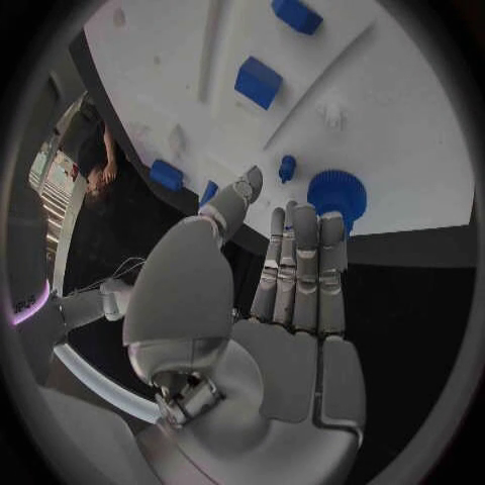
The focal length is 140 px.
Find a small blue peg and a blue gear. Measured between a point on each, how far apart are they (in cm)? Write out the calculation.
Small blue peg: at (288, 167), depth ≈ 11.4 cm
Blue gear: at (333, 195), depth ≈ 10.7 cm
Offset across the image ≈ 4.6 cm
Depth offset = 11.4 - 10.7 = 0.7 cm
Total distance = sqrt(offset across the image^2 + depth offset^2) = sqrt(4.6^2 + 0.7^2) = 4.7 cm
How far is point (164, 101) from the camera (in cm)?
10.0
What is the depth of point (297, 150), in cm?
10.6
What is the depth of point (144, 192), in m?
1.08
